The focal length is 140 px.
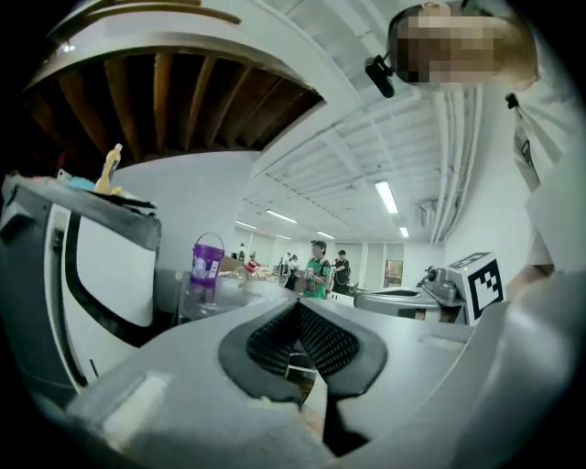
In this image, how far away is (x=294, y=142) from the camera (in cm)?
151.6

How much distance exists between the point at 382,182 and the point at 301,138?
123.1cm

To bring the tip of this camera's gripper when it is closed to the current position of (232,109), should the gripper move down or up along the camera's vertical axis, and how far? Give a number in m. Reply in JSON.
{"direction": "up", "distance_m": 1.195}

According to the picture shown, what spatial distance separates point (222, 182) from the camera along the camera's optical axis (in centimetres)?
161.5

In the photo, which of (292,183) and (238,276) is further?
(292,183)

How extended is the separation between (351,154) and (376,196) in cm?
105.4

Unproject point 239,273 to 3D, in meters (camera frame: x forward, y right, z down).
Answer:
(1.051, -0.451, 0.350)

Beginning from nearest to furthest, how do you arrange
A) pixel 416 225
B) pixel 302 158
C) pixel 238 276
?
pixel 238 276
pixel 302 158
pixel 416 225

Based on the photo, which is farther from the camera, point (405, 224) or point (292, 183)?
point (405, 224)

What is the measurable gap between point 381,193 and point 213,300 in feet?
7.866

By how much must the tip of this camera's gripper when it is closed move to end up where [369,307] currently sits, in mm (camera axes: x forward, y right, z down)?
(41, 87, 45)

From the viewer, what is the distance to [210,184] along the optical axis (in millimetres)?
1496

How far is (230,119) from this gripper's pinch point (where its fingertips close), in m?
1.692

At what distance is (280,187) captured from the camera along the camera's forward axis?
3022 mm

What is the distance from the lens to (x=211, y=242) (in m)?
1.556

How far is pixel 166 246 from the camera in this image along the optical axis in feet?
3.919

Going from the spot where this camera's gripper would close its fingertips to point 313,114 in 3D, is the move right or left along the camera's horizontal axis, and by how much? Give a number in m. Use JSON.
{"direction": "right", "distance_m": 0.171}

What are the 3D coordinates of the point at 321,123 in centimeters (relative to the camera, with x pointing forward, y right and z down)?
(118.6, 27.1, -108.7)

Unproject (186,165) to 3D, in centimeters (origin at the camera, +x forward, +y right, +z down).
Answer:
(126.6, -125.0, -74.9)

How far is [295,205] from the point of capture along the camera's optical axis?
156.04 inches

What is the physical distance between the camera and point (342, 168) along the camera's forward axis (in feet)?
6.991

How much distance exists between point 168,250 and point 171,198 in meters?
0.577

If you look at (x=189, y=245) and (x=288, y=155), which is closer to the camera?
(x=189, y=245)

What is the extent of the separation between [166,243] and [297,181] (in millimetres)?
2467

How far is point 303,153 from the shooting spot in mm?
1985

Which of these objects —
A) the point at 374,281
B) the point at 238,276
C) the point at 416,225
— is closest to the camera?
the point at 238,276

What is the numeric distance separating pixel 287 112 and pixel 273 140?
0.467 m
